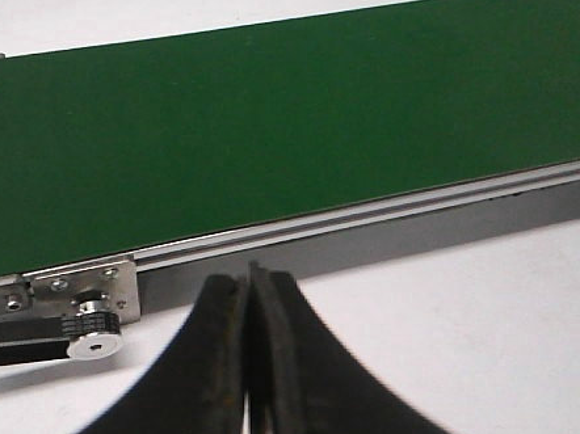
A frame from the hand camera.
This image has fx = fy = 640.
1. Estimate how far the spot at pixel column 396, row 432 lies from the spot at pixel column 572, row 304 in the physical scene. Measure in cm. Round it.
39
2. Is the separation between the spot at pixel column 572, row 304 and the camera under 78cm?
yes
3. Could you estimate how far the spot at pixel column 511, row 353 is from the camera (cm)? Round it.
40
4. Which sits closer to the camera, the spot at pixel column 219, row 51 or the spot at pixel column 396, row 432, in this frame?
spot at pixel column 396, row 432
